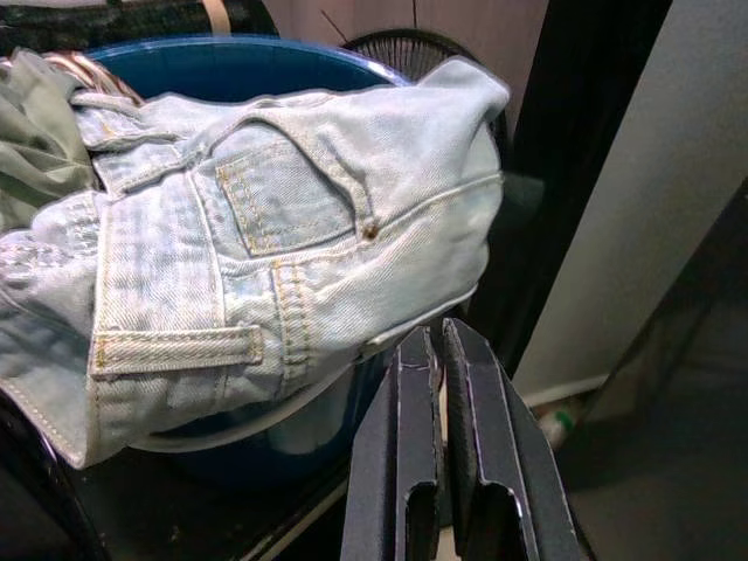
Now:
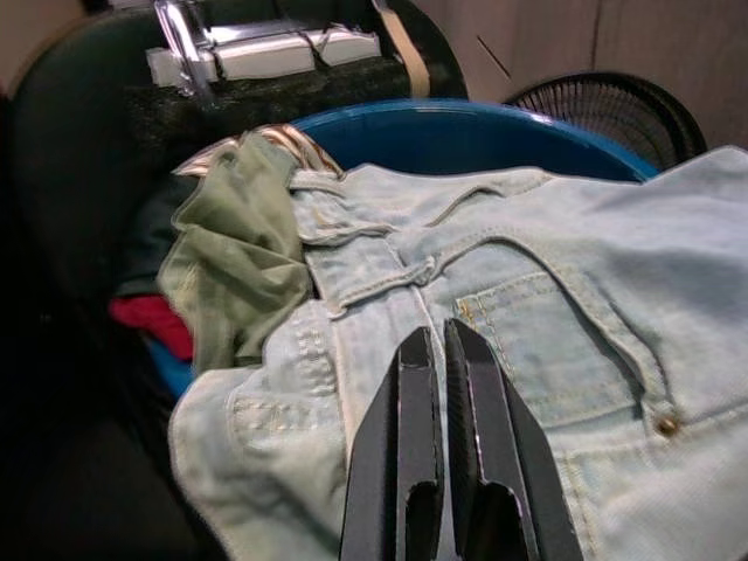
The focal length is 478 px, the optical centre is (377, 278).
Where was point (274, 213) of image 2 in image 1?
[53, 122]
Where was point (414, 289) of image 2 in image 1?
[187, 171]
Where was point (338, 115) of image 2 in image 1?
[133, 47]
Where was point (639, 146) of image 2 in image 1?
hidden
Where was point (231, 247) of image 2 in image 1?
[3, 146]
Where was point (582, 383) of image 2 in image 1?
[311, 214]
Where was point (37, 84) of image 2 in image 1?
out of view
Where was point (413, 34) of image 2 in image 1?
out of view
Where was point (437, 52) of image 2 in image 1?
out of view
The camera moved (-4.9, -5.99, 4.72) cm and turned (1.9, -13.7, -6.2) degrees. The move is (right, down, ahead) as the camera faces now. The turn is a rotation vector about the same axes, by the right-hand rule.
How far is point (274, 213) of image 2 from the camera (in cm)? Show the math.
In image 1: (53, 122)
Lens distortion: small
Corrected for the turn = (53, 122) rotated by (-1.9, 13.7, 6.2) degrees = (216, 132)
Parallax in y = 132 − 213 = -81 px
Pixels from centre = 132 − 278 = -146 px
Depth = (focal length × move down − pixels from centre × move ahead) / parallax = (478 × (-5.99) − (-146) × 4.72) / (-81) = (-2863.22 − (-689.12)) / (-81) = -2174.1 / (-81) = 26.8 cm
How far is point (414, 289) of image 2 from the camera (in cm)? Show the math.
In image 1: (187, 171)
Lens distortion: small
Corrected for the turn = (187, 171) rotated by (-1.9, 13.7, 6.2) degrees = (321, 181)
Parallax in y = 181 − 289 = -108 px
Pixels from centre = 181 − 278 = -97 px
Depth = (focal length × move down − pixels from centre × move ahead) / parallax = (478 × (-5.99) − (-97) × 4.72) / (-108) = (-2863.22 − (-457.84)) / (-108) = -2405.38 / (-108) = 22.3 cm
